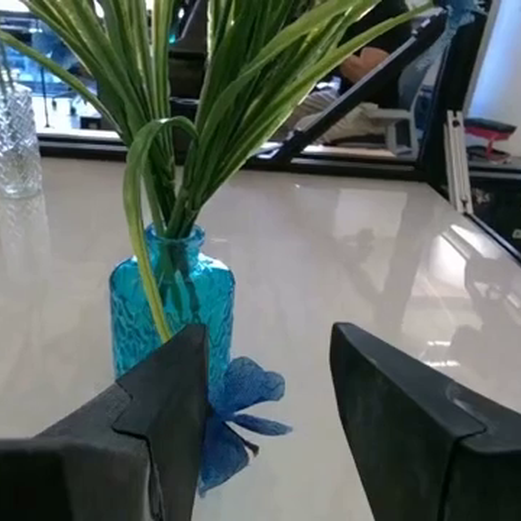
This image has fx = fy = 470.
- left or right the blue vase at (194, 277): left
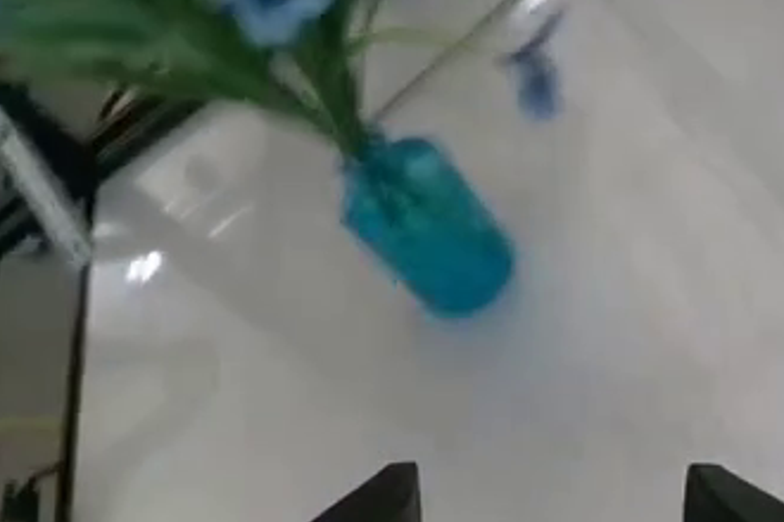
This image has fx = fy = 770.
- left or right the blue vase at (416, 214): left
